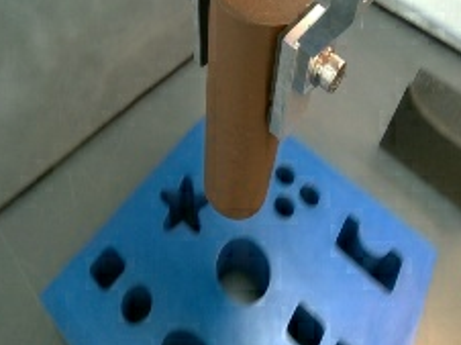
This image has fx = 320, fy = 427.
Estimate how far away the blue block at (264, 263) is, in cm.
26.2
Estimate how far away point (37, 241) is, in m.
0.308
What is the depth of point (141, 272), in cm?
24.8
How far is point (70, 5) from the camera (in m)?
0.356
